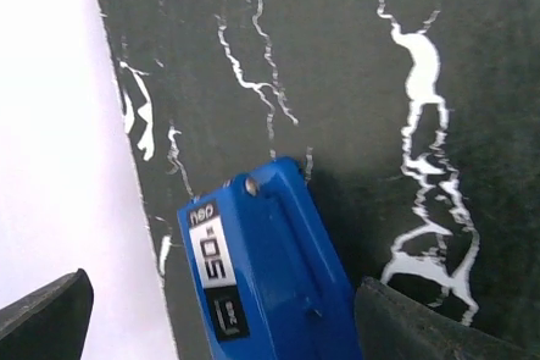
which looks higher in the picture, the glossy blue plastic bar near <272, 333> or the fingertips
the fingertips

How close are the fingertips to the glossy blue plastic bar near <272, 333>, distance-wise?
2.4 cm

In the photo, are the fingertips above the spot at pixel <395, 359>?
yes

